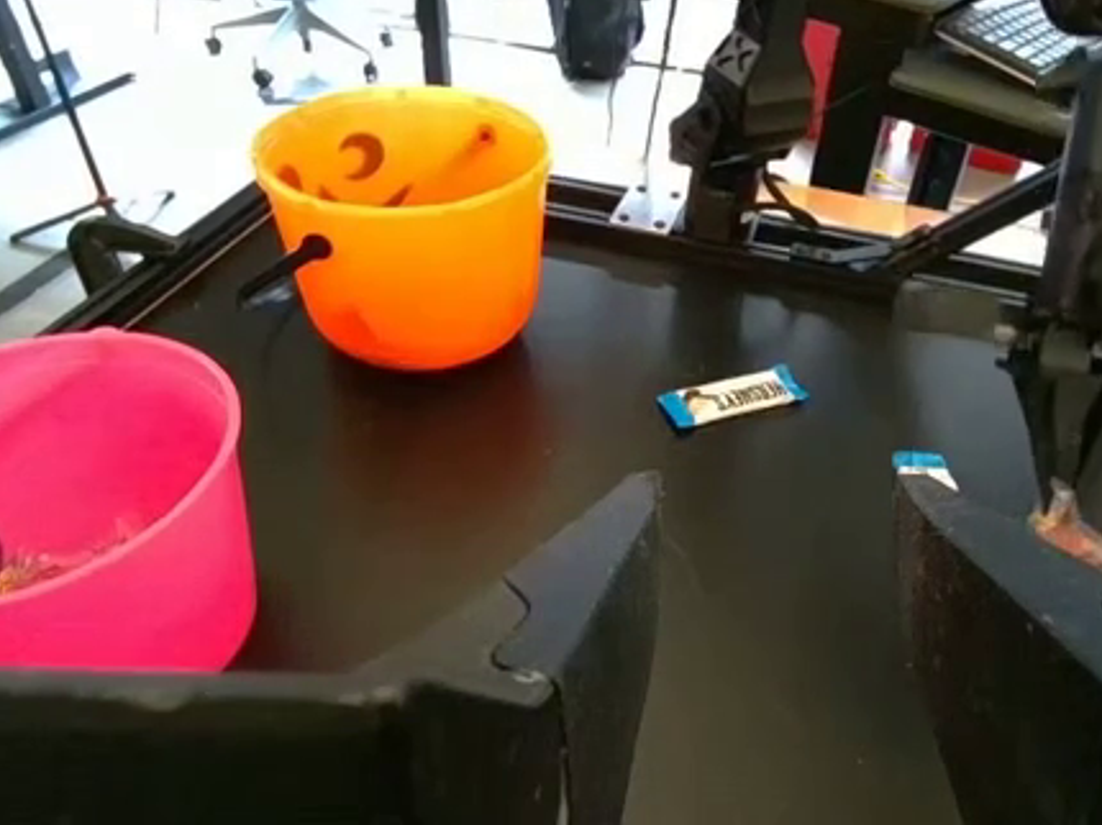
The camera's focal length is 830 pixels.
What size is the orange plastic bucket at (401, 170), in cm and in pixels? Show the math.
Physical size ~ 15.0 cm
Edges: (274, 215), (542, 238)
Size in the image = sqrt((542 - 274)**2 + (238 - 215)**2) = 269 px
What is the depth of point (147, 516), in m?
0.404
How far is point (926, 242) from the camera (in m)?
0.635
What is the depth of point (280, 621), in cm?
39.2
